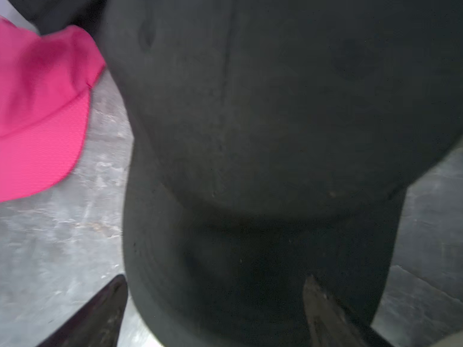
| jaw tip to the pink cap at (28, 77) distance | 0.270 m |
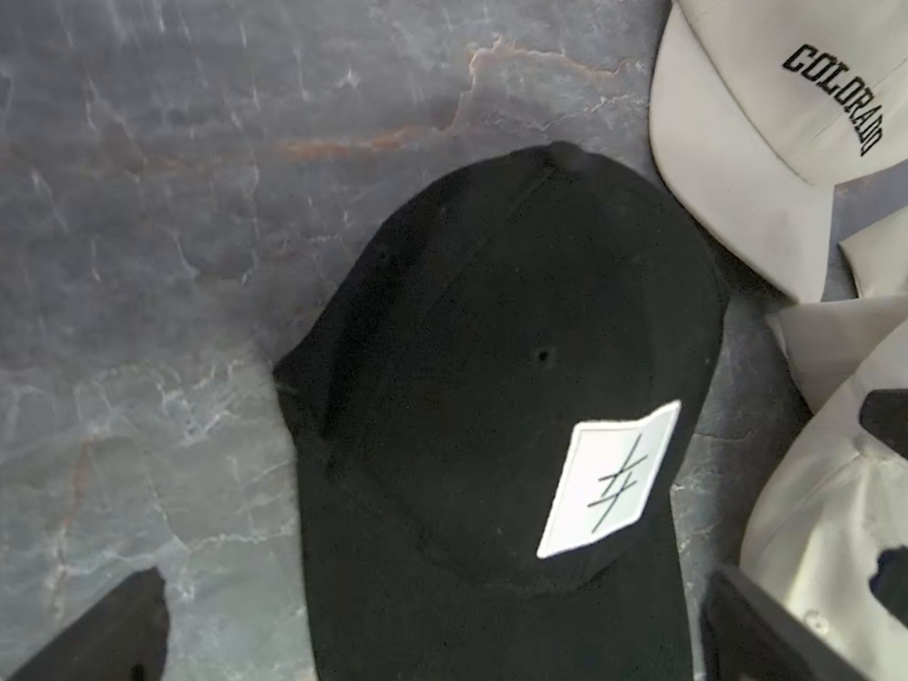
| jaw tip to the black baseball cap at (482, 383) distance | 0.070 m |
